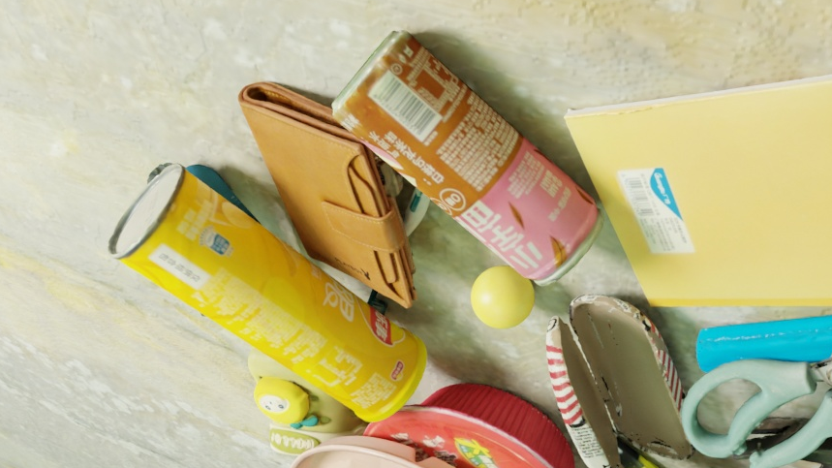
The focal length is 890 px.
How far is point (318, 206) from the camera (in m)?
0.528
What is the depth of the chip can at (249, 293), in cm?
58.8
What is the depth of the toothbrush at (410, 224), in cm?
59.4
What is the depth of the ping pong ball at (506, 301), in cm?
56.2
